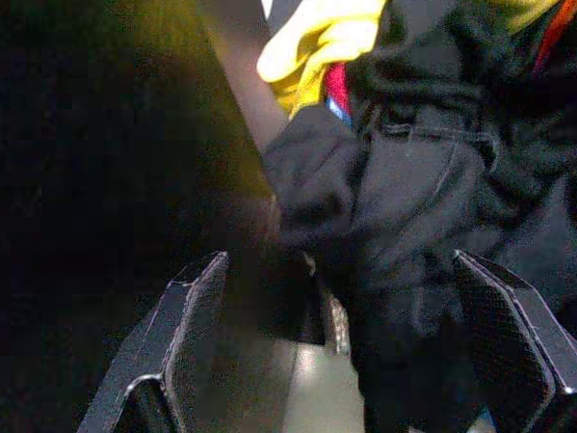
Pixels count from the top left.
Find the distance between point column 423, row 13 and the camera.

165 mm

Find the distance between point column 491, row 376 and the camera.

89 mm

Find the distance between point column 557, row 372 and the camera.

68 mm

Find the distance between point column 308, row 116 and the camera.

216 mm

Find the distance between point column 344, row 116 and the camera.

205 mm

